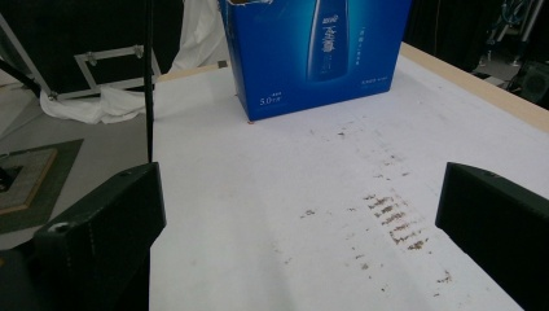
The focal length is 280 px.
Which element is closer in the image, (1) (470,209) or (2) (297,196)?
(1) (470,209)

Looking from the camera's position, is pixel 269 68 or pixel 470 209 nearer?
pixel 470 209

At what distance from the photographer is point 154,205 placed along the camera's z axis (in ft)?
0.28

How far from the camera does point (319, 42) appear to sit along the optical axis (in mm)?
381

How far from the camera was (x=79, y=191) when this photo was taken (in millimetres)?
1295

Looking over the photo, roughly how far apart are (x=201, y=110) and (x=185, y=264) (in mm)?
276

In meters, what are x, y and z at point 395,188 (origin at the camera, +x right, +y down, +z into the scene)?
(0.135, 0.037, 0.312)

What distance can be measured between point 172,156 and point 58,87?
1.89 metres

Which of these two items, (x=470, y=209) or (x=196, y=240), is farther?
(x=196, y=240)

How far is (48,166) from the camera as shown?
1428mm

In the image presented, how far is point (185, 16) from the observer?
5.176ft

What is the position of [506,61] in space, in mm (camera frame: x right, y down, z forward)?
(1627, -653, 1951)

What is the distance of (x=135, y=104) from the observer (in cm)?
173.9

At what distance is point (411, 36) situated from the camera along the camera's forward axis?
156.1 cm

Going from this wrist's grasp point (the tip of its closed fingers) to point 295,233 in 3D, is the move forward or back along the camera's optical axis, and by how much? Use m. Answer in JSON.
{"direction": "forward", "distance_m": 0.165}

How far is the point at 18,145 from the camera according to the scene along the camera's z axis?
1618 mm

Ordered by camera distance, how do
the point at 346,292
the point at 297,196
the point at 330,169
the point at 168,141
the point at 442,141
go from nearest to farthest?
the point at 346,292, the point at 297,196, the point at 330,169, the point at 442,141, the point at 168,141

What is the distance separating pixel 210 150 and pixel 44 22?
1776 mm

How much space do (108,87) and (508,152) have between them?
2.00m

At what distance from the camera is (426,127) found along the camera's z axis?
391 millimetres

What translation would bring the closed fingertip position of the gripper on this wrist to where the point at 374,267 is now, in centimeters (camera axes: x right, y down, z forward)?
(8.0, 9.2, 13.3)

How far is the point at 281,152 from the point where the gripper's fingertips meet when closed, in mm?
261

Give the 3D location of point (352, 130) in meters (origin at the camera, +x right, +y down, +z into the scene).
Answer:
(0.112, -0.035, 0.400)

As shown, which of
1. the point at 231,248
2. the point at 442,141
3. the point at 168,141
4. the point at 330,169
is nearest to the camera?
the point at 231,248

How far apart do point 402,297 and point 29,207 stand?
5.106 feet

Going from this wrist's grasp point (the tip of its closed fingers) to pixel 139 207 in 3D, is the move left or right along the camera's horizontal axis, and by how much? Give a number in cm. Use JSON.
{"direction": "left", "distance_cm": 4.6}

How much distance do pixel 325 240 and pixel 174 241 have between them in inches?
5.90
